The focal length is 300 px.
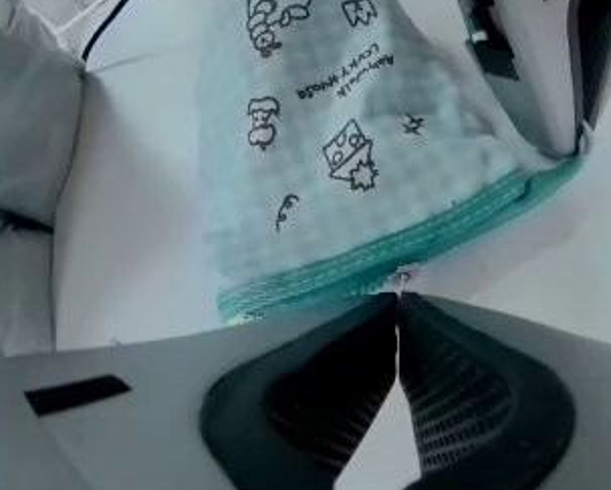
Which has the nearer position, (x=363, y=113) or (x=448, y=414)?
(x=448, y=414)

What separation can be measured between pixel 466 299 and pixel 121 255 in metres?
0.19

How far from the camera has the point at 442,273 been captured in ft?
0.41

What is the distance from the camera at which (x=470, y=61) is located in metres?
0.14

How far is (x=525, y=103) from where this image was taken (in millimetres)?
87

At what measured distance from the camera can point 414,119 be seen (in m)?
0.12

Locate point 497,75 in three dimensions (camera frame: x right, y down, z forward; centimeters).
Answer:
(7.0, -6.1, 8.6)

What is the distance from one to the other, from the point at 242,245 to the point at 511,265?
0.378 ft

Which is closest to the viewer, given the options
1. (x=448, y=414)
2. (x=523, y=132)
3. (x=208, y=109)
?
(x=448, y=414)

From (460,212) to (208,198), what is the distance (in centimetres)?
11.5

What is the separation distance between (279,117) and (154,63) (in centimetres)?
19.8

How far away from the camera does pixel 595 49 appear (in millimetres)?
71

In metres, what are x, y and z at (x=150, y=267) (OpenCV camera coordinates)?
(-0.086, 0.015, 0.176)

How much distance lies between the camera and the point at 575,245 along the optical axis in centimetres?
10.4

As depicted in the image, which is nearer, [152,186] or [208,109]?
[208,109]

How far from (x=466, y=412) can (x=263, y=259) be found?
91 mm

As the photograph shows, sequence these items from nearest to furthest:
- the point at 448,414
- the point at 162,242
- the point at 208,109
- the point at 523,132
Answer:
the point at 448,414
the point at 523,132
the point at 208,109
the point at 162,242

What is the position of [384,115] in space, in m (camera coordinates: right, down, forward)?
(0.032, -0.054, 0.117)

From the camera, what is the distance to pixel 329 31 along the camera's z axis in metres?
0.12

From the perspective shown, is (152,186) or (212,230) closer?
(212,230)

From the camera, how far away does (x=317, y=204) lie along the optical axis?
0.436 ft

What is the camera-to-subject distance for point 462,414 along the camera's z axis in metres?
0.07

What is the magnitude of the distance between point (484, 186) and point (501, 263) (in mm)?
36
